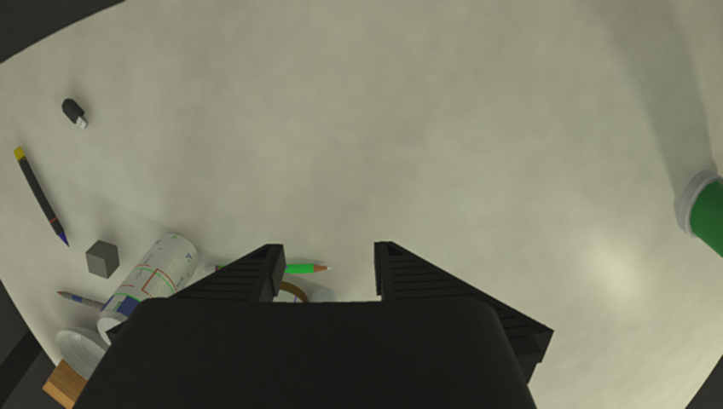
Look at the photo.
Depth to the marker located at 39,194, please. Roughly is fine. I'd say 323 millimeters.
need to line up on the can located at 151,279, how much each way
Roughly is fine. Translate 172 millimeters to the left and 117 millimeters down.
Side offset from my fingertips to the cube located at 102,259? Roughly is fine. It's 275 millimeters to the left.
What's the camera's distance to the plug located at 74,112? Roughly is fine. The camera is 282 millimeters from the plug located at 74,112.
